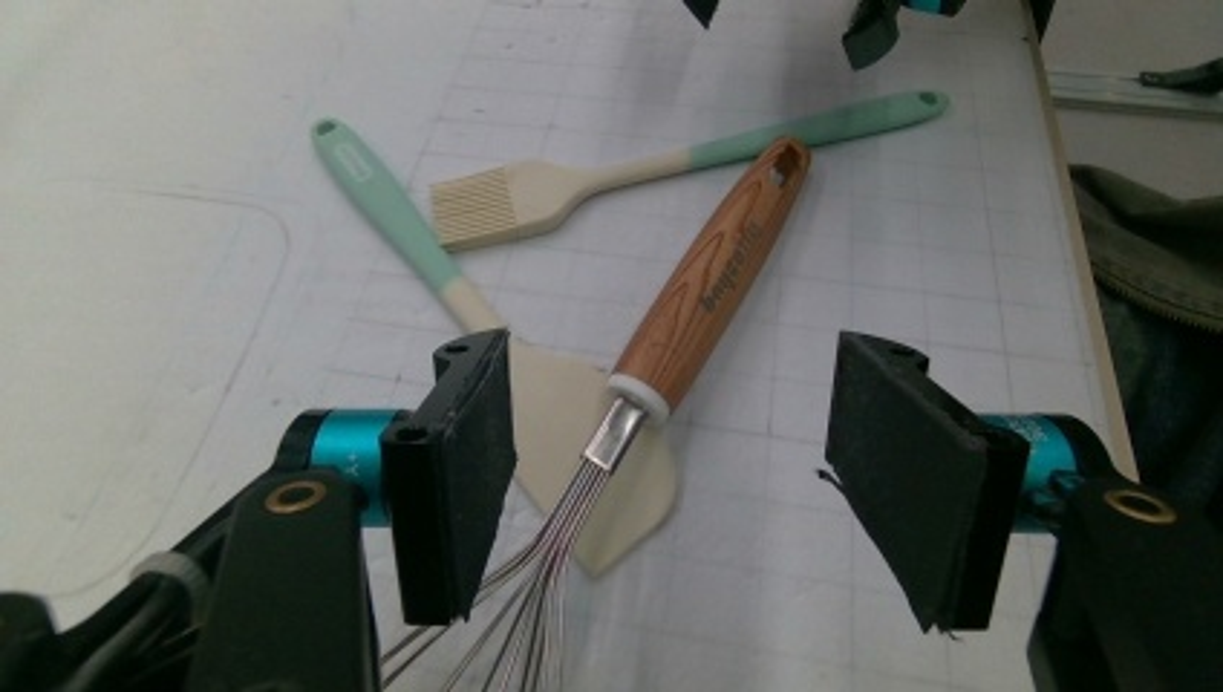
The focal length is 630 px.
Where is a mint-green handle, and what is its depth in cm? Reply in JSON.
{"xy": [359, 171], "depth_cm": 23.6}
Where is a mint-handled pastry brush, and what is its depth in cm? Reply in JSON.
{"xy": [506, 203], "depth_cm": 22.5}
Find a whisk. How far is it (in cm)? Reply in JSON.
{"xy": [676, 335], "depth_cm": 18.0}
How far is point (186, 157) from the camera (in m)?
0.256
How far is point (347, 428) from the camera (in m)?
0.085
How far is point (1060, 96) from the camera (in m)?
1.134
